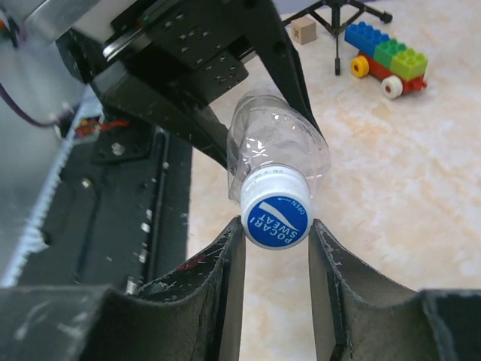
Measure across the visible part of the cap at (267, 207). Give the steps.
True size ≈ 2.8 cm
Endpoints: (241, 210), (310, 204)
Size in pixels = √((310 - 241)² + (210 - 204)²) = 69 px
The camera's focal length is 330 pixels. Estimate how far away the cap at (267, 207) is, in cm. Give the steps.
Depth = focal length · true size / size in pixels = 330 · 2.8 / 69 = 13.4 cm
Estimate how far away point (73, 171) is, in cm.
37.8
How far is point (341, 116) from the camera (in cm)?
41.7
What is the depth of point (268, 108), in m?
0.19
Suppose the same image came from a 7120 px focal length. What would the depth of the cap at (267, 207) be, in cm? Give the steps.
Depth = focal length · true size / size in pixels = 7120 · 2.8 / 69 = 288.9 cm
